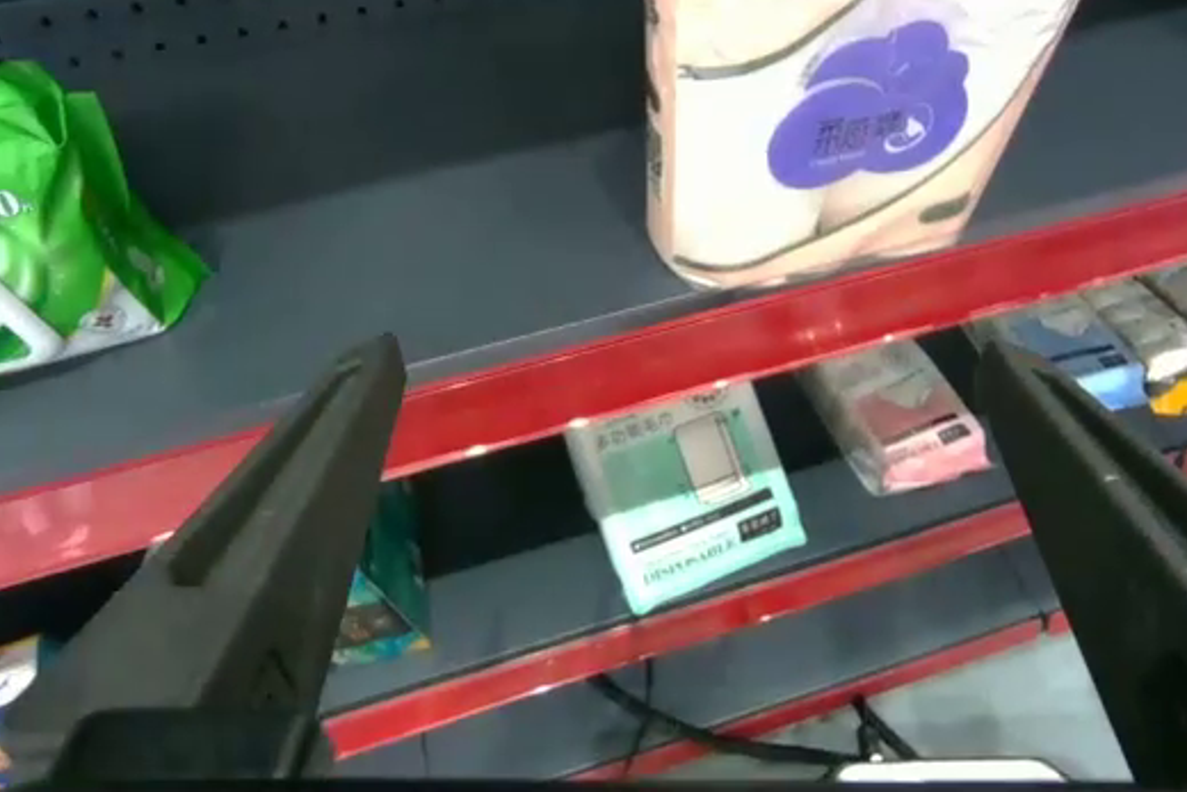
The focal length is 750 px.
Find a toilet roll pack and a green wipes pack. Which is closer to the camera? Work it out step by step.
Toilet roll pack: pixel (845, 81), depth ≈ 26.2 cm
Green wipes pack: pixel (53, 277), depth ≈ 28.9 cm
Depths: 26.2 < 28.9
Closer: toilet roll pack
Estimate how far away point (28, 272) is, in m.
0.282
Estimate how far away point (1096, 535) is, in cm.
9.6
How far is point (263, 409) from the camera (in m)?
0.311
